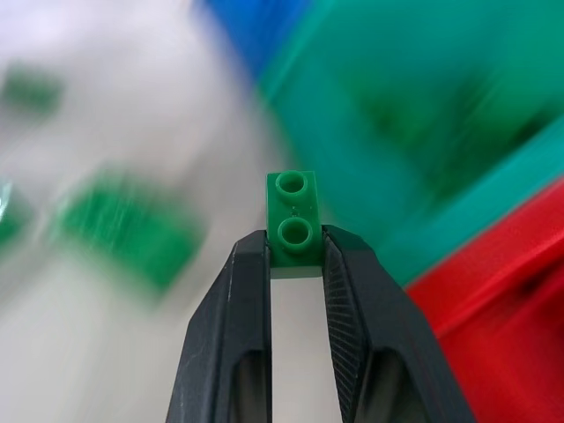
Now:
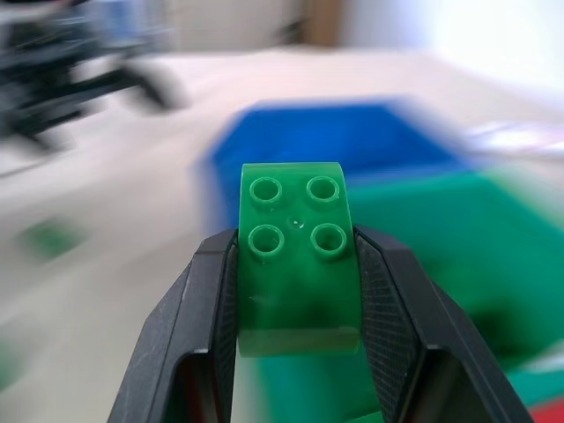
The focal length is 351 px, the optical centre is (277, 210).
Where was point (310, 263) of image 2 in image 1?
moved
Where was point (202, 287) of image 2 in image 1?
on the gripper
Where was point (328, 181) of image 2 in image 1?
moved
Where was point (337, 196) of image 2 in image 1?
moved
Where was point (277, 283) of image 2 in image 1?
moved
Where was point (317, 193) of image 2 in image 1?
moved
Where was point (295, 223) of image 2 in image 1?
moved
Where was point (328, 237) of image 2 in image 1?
moved
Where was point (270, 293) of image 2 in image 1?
moved
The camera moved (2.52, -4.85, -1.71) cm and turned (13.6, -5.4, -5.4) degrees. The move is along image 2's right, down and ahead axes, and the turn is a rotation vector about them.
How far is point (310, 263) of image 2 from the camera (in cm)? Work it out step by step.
In image 1: it moved, so can't triangulate
Estimated depth ≈ 8.7 cm
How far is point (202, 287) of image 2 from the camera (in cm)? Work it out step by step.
In image 1: it moves with the camera, so can't triangulate
Estimated depth ≈ 6.8 cm
